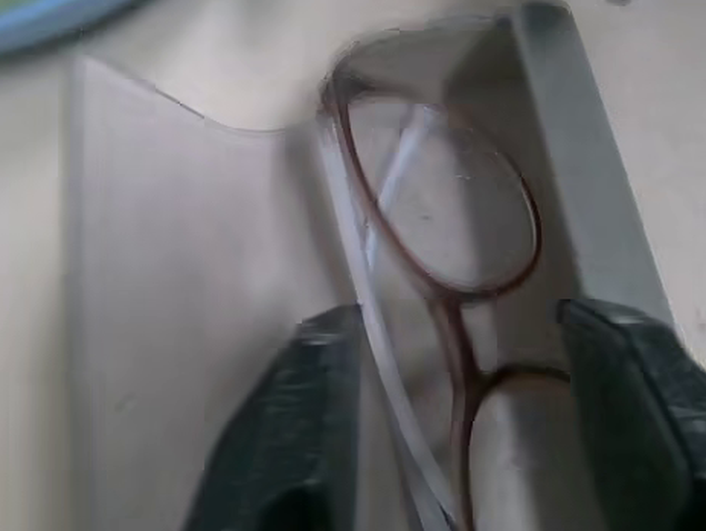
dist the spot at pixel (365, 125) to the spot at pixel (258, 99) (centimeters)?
Just about 3.2 centimeters.
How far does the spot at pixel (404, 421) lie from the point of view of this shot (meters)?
I'd say 0.135 meters.
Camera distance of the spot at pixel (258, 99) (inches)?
Around 6.5 inches.
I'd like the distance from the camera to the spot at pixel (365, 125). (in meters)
0.154 meters, roughly.
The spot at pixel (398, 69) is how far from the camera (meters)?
Approximately 0.157 meters.
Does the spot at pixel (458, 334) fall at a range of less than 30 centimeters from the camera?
Yes
